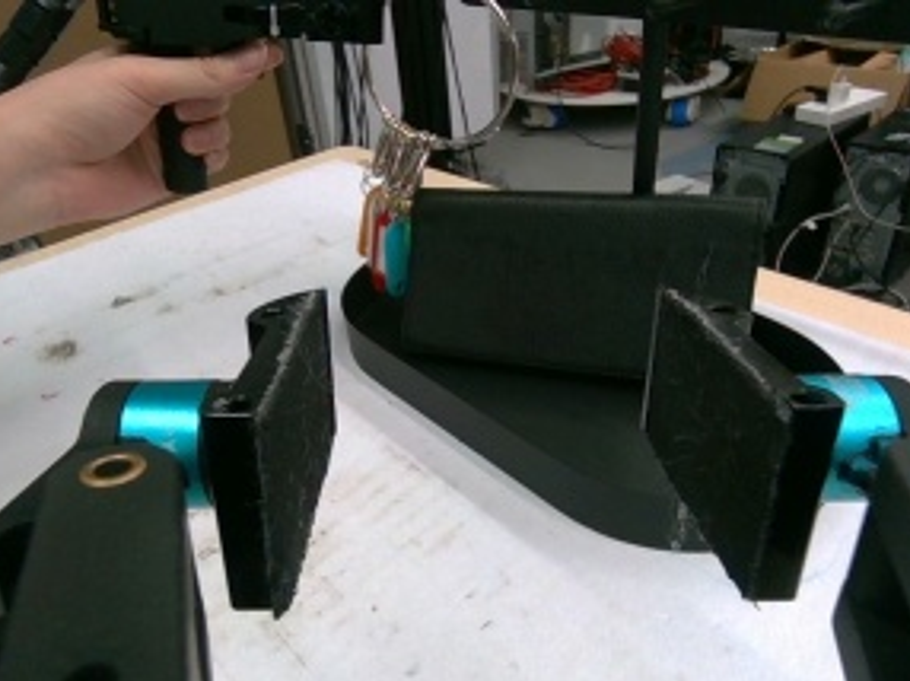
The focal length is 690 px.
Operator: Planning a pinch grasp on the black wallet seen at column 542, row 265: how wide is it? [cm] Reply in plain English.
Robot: The width of the black wallet seen at column 542, row 265 is 9.3 cm.
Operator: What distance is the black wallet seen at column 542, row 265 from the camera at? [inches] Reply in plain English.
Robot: The camera sees the black wallet seen at column 542, row 265 at a depth of 14.6 in.
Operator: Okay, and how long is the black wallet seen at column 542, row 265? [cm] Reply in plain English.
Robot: The span of the black wallet seen at column 542, row 265 along its longest direction is 18.1 cm.
